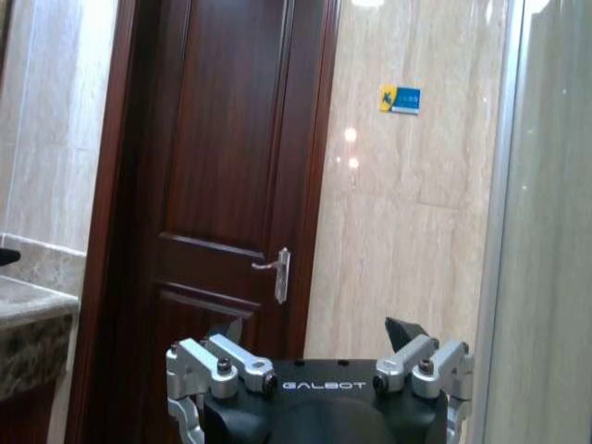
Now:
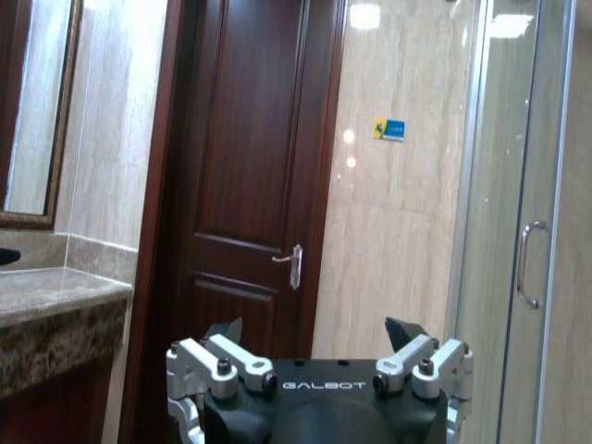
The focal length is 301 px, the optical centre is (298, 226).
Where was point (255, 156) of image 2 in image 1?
[233, 138]
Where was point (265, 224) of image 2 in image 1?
[245, 222]
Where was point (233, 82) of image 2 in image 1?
[207, 49]
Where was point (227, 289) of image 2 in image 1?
[197, 303]
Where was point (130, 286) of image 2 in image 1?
[76, 298]
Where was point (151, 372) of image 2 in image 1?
[104, 404]
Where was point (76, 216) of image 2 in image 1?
[13, 212]
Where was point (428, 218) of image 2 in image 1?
[452, 213]
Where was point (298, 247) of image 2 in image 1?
[285, 251]
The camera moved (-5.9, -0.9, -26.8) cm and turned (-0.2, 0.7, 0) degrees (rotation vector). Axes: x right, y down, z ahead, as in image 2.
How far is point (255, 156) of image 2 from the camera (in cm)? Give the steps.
Same point in image 1: (233, 138)
Lens distortion: small, but non-square pixels can throw off triangulation
Estimated depth ≈ 139.4 cm
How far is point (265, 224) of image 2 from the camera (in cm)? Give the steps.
Same point in image 1: (245, 222)
Lens distortion: small
Corrected for the turn = (245, 222) rotated by (0.2, -0.7, 0) degrees = (241, 221)
Disparity in x = 241 − 265 = -24 px
Pixels from centre = 241 − 298 = -57 px
Depth = (focal length × move right − pixels from centre × move ahead) / disparity = (301 × (-5.9) − (-57) × (-26.8)) / (-24) = (-1775.9 − 1527.6) / (-24) = -3303.5 / (-24) = 137.6 cm
